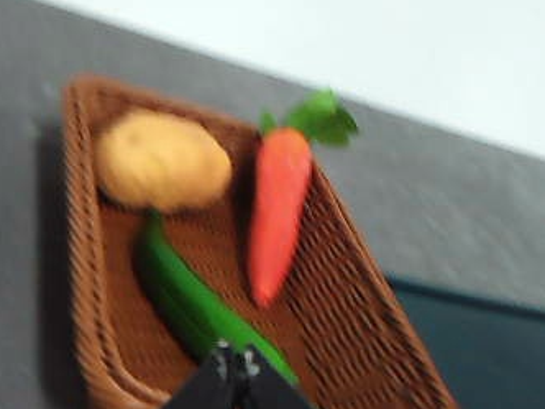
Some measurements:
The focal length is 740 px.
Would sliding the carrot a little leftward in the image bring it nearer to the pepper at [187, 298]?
Yes
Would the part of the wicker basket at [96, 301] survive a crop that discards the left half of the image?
No
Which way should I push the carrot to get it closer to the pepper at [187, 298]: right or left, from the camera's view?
Left
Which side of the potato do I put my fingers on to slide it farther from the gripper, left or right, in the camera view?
Right
